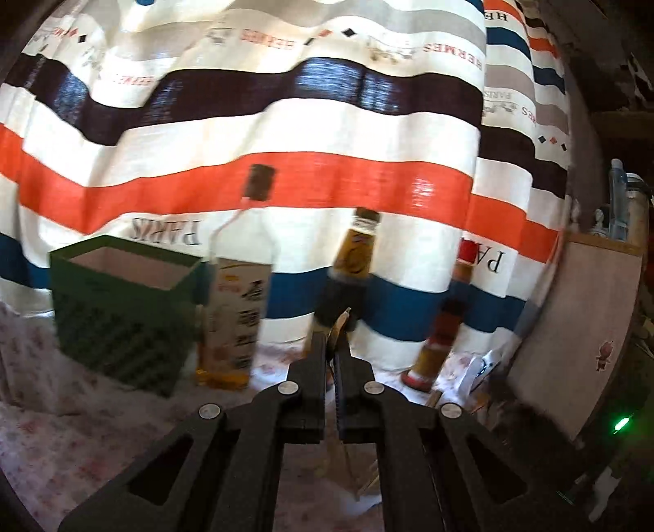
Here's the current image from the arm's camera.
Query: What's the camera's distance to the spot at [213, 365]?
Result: 24.9 cm
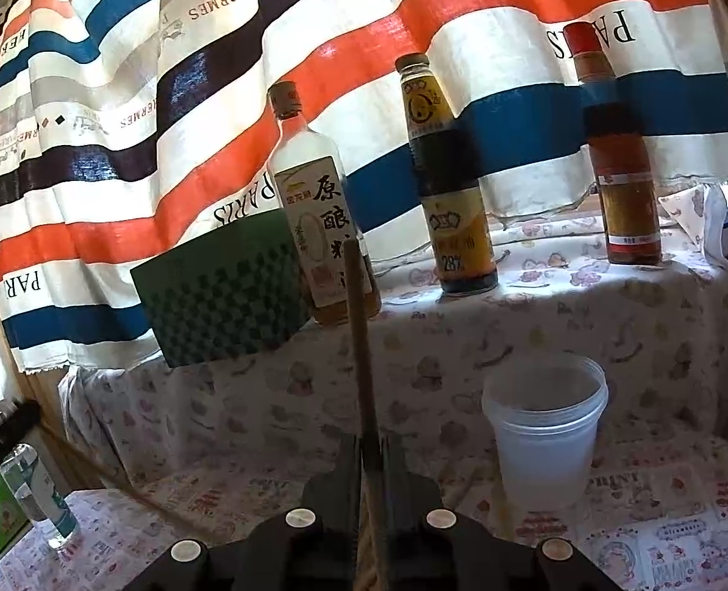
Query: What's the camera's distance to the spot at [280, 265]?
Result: 38.6 cm
